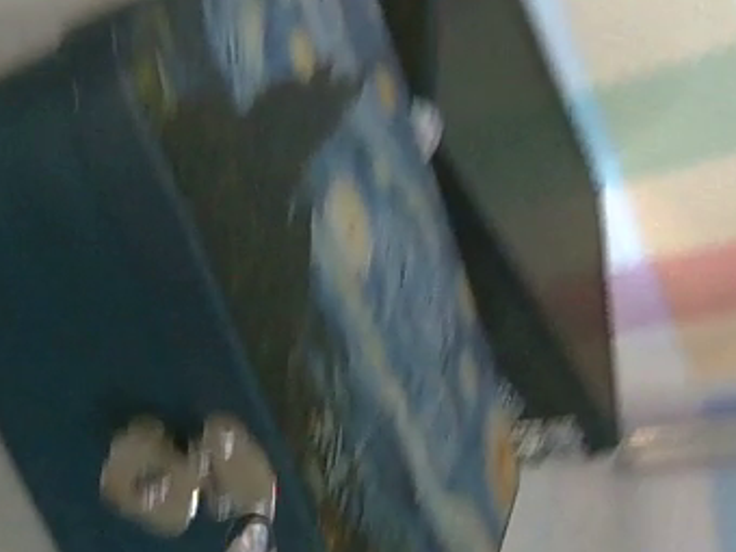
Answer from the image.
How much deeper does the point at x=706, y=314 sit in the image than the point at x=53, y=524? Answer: 54.9 cm
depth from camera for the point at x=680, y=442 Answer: 85.7 cm
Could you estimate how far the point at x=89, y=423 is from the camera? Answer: 16.9 cm
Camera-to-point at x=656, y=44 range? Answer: 54.2 cm
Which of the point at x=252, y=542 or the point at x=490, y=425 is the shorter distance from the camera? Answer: the point at x=252, y=542
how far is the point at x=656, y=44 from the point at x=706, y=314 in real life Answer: 27.7 cm
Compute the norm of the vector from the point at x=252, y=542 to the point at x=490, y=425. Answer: 17.5 cm
